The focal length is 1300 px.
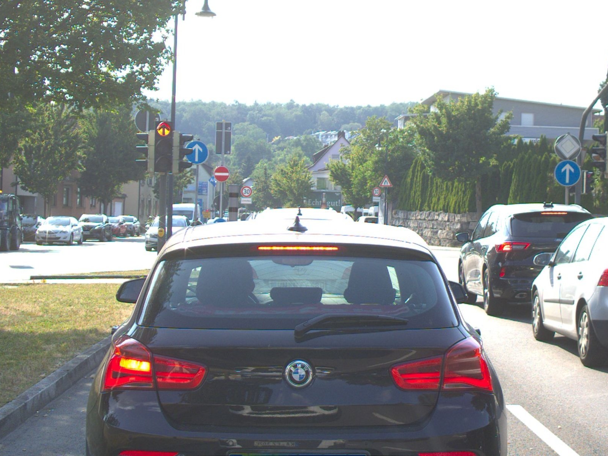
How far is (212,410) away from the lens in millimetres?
4880

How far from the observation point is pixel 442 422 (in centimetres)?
496

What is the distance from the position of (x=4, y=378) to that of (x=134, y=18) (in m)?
7.69

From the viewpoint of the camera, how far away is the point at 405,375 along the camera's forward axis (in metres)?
4.92

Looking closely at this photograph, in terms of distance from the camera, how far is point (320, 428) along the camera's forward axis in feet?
15.9

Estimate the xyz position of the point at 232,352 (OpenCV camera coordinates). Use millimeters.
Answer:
(-264, 458, 4826)

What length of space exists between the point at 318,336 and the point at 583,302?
882 cm

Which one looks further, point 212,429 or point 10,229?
point 10,229

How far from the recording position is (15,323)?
51.9 feet

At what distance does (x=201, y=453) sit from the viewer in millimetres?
4900

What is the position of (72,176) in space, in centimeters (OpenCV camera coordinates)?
(-1413, -309, 7933)

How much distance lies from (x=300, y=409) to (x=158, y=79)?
12.5 m

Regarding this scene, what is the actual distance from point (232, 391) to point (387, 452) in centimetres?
62

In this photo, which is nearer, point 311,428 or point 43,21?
point 311,428

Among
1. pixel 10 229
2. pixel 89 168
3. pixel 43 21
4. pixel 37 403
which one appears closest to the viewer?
pixel 37 403

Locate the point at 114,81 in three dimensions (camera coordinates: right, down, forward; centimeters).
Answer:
(-283, -216, 1934)

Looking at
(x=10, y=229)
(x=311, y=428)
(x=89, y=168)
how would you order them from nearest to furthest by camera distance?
(x=311, y=428)
(x=10, y=229)
(x=89, y=168)

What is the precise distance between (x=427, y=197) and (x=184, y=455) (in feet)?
242

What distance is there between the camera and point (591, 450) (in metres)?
8.36

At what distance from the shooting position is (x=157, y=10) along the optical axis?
16.6 metres

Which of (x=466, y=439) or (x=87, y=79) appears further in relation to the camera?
(x=87, y=79)

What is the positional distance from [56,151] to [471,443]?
7274 centimetres

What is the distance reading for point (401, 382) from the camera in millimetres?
4922
